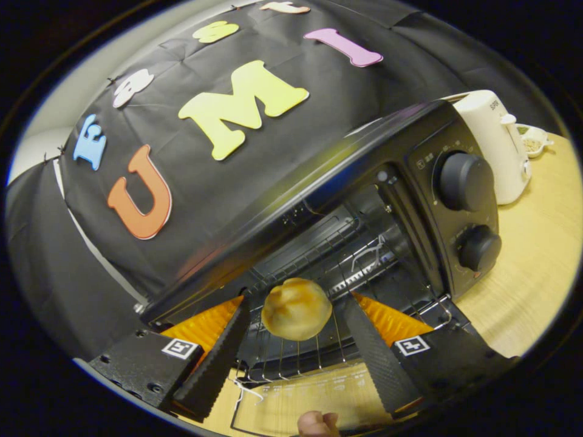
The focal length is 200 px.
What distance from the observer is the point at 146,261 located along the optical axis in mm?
576

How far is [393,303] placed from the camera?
6.50 inches

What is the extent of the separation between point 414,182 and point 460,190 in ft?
0.09

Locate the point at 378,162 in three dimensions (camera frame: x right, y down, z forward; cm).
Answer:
(3.7, -2.8, 7.7)

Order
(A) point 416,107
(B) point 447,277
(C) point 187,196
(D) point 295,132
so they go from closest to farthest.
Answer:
1. (A) point 416,107
2. (B) point 447,277
3. (D) point 295,132
4. (C) point 187,196

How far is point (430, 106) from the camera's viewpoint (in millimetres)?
68

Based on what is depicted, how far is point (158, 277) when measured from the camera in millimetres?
587

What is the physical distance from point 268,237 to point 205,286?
5.6cm

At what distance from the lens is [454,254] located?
96 mm

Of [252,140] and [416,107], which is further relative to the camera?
[252,140]

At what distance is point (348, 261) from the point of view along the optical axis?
0.27m

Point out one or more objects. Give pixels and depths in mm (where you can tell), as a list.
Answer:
- toaster oven [328, 201]: 84 mm
- small dish [534, 141]
- table [535, 261]
- bun [297, 308]: 136 mm
- wire rack [317, 255]
- white kettle [495, 146]

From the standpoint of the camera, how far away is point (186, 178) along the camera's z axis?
52.8cm

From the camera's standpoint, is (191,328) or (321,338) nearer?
(191,328)

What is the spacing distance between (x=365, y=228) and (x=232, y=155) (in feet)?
1.36

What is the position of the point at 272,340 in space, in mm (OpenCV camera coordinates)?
(-26, 181, 212)

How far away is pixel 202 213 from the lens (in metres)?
0.54

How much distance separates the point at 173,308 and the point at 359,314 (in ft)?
0.43
